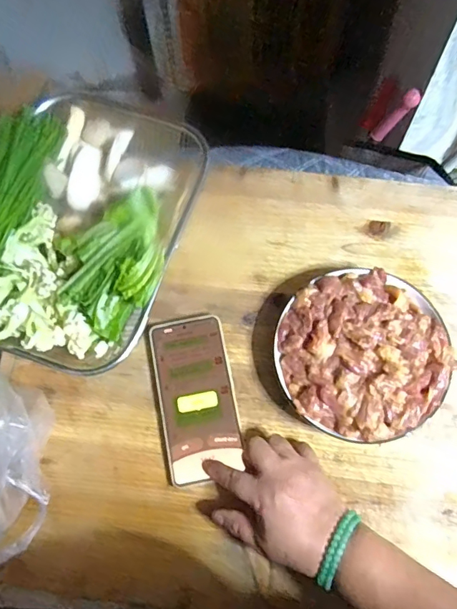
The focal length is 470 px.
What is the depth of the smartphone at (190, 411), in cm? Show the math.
Edges: (179, 318), (207, 481)
True span across the line of sight ≈ 17.0 cm
Apparent span = √((207 − 179)² + (481 − 318)²) = 165 px
Depth = focal length × true span ÷ apparent span = 470 × 17.0 ÷ 165 = 48.4 cm
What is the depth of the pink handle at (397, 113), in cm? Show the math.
Edges: (419, 90), (374, 141)
True span across the line of sight ≈ 10.1 cm
Apparent span = √((419 − 374)² + (141 − 90)²) = 68 px
Depth = focal length × true span ÷ apparent span = 470 × 10.1 ÷ 68 = 69.8 cm
